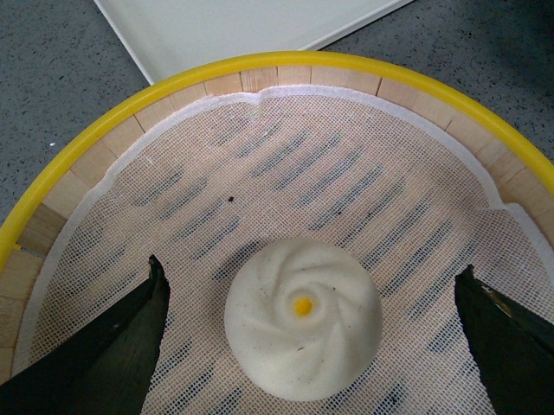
Estimate the straight-line distance from the gripper tips to the bun. I need it in centimeters.
=> 1.4 cm
sideways move needed to align with the yellow-rimmed steamer basket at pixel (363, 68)? I need it in centimeters.
=> right 3.0 cm
How far forward is the yellow-rimmed steamer basket, measured from the fingertips along where the gripper points? I need it in centimeters.
=> 8.7 cm
